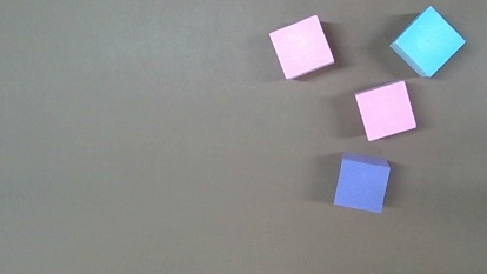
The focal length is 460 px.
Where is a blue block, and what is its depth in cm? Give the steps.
Position in the image: (427, 44)
Opposite edges: (408, 63), (448, 23)
Apparent size = sqrt((448 - 408)^2 + (63 - 23)^2) = 57 px
Actual size: about 6.6 cm
Distance from the camera = focal length * actual size / apparent size = 460 * 6.6 / 57 = 53.3 cm
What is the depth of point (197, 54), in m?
0.630
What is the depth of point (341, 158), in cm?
63.4
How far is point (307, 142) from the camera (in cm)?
63.5
